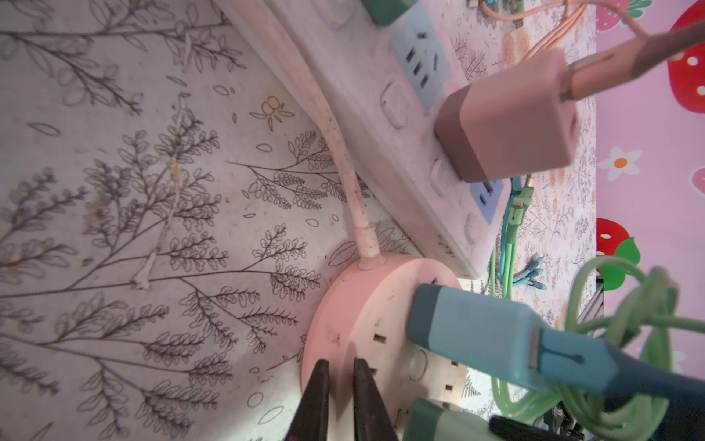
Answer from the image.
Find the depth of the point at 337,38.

9 centimeters from the camera.

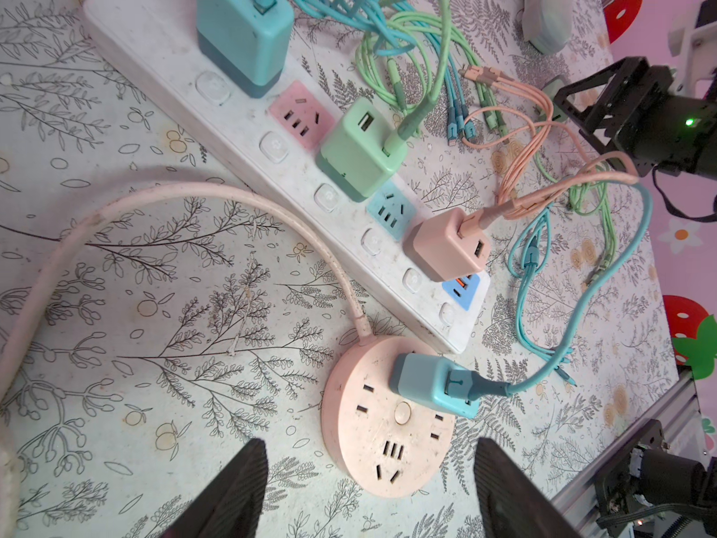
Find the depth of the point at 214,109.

18 centimeters from the camera.

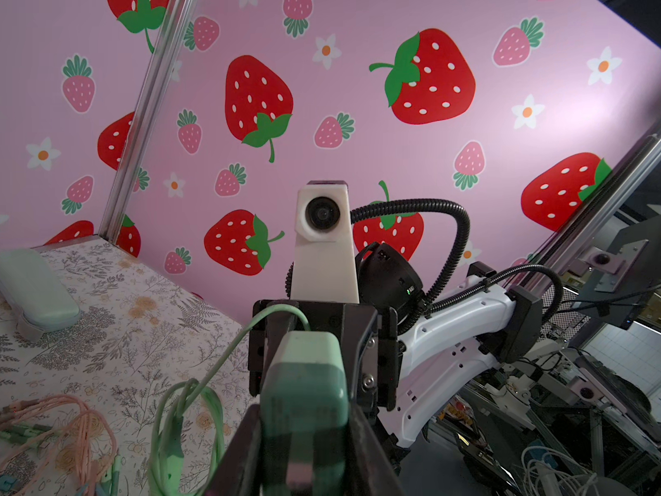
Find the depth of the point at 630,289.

58 centimeters from the camera.

